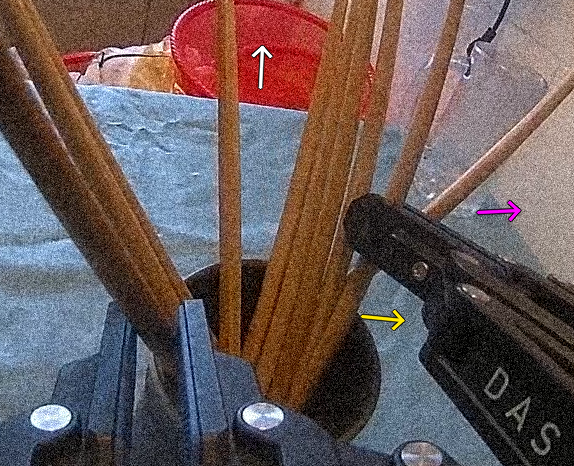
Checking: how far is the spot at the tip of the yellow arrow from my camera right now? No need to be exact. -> approximately 352 millimeters
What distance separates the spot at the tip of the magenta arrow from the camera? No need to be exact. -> approximately 635 millimeters
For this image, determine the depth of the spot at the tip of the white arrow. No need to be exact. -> approximately 886 millimeters
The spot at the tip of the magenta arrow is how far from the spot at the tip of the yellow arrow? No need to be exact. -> approximately 373 millimeters
